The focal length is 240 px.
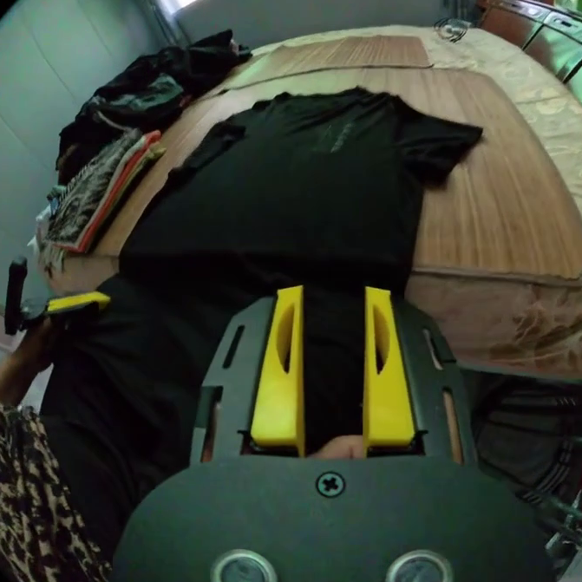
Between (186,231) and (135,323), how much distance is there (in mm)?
197

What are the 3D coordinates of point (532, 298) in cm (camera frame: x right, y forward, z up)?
(29.6, 19.9, -0.7)

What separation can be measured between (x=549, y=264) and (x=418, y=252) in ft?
0.610

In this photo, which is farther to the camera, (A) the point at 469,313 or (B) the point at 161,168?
(B) the point at 161,168

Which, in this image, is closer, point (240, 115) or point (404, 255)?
point (404, 255)

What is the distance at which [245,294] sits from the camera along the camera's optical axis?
13.67 inches

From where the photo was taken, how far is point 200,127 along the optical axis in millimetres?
714

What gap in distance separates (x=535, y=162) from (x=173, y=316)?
2.331 feet

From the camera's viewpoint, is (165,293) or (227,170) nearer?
(165,293)

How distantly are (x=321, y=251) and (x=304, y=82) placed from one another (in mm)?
715

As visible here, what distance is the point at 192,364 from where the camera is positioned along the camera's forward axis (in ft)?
1.064

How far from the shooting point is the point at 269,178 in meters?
0.429

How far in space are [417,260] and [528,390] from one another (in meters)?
0.602

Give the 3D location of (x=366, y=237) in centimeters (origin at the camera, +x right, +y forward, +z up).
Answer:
(9.8, 30.2, 7.2)

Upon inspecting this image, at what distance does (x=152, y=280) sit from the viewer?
447 mm

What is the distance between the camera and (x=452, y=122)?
349 millimetres

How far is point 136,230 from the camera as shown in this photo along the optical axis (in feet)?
1.747

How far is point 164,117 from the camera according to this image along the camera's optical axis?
0.839 m

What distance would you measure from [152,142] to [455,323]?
3.279 ft

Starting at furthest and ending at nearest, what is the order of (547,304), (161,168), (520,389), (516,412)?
(161,168), (520,389), (516,412), (547,304)

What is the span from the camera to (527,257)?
8.09 inches

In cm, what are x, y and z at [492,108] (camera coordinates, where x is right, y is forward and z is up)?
(46.5, 35.0, 46.6)

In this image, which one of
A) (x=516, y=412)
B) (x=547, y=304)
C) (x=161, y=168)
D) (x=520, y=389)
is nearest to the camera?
(x=547, y=304)
